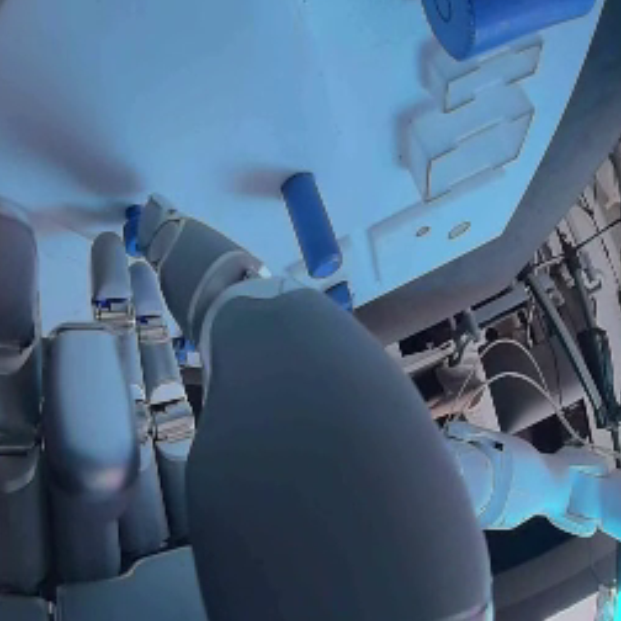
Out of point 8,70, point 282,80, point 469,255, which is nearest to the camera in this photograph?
point 8,70

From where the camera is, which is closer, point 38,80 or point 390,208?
point 38,80

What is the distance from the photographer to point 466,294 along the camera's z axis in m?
0.609

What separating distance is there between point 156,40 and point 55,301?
0.143 metres

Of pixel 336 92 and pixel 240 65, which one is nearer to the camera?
pixel 240 65

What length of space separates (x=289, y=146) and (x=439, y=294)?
0.430m

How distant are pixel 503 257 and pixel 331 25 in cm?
47.9

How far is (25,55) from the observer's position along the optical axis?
6.2 cm

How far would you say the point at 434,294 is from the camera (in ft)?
1.655

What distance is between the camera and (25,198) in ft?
0.321

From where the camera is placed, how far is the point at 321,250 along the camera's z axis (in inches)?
5.32

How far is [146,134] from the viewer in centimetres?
10.9

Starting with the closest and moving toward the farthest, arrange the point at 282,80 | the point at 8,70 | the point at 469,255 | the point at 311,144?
1. the point at 8,70
2. the point at 282,80
3. the point at 311,144
4. the point at 469,255

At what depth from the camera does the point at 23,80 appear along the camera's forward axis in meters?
0.067

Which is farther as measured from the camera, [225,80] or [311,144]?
[311,144]

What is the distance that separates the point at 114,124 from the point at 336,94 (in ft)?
0.290

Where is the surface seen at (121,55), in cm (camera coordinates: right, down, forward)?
(-5.4, -6.6, 8.1)

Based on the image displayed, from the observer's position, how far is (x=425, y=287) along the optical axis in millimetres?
449

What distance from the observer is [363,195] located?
0.671ft

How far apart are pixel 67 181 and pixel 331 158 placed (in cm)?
12.3

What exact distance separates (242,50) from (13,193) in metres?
0.099

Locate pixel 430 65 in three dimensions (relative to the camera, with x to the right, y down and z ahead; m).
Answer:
(0.057, -0.086, 0.133)

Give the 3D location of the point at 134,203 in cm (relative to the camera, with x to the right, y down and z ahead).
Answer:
(-7.7, -4.1, 13.3)
